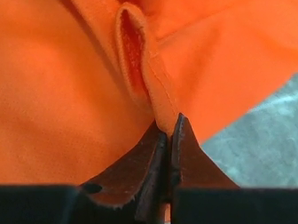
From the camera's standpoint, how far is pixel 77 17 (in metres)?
0.19

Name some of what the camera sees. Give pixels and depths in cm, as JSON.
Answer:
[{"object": "orange t-shirt", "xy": [0, 46], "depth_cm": 18.1}]

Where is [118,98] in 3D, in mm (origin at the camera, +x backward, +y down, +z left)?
(-199, -7, 17)

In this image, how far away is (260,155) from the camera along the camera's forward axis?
0.26 meters

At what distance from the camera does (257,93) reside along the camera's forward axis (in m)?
0.23

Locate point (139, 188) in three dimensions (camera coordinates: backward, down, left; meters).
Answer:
(-0.078, 0.016, 0.002)

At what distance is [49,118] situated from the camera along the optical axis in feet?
0.61

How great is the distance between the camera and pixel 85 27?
18.8cm

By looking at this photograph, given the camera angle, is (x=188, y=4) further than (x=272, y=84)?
No

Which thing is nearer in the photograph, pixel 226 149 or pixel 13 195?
pixel 13 195

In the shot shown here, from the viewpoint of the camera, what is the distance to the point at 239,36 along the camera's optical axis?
22.5cm

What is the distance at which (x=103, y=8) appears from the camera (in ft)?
0.57

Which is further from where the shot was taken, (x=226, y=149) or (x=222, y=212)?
(x=226, y=149)

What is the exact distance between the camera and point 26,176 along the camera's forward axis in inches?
7.52

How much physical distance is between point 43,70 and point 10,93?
1.9 cm

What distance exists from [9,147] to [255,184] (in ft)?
0.58

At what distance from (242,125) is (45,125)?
0.13 meters
